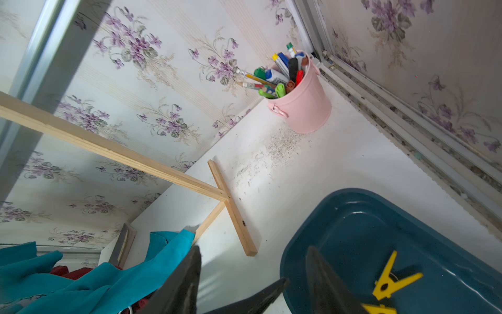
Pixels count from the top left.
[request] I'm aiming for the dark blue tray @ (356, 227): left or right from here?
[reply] Going by the photo, right.
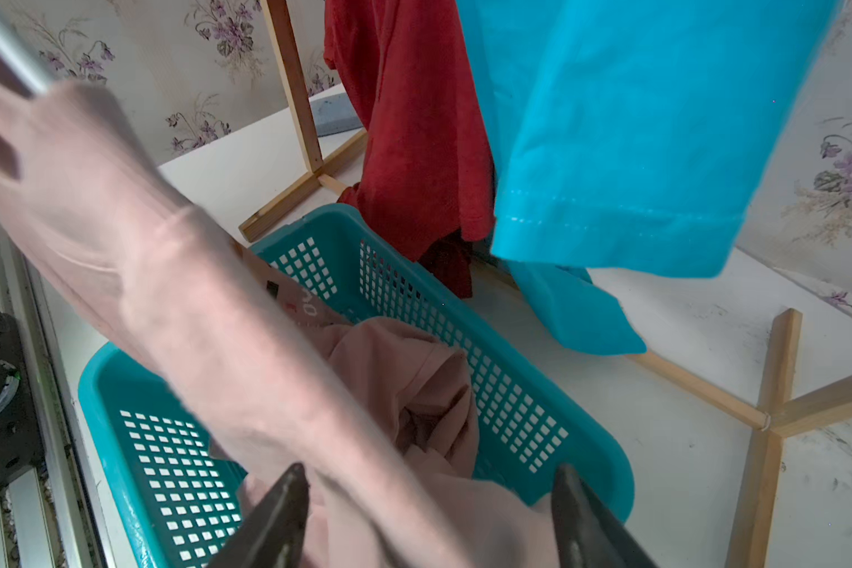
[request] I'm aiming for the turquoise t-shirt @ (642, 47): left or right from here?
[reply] Going by the photo, right.
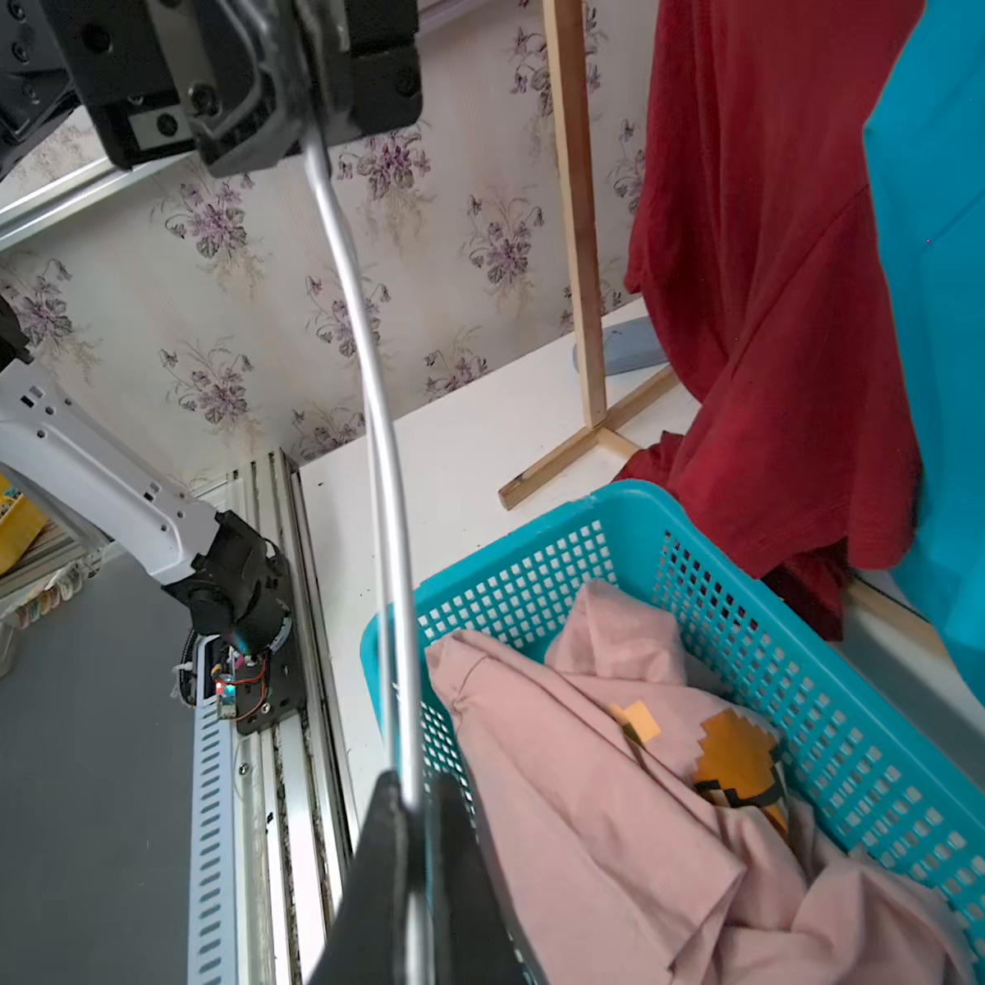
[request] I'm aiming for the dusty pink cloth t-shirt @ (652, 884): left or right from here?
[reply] Going by the photo, right.
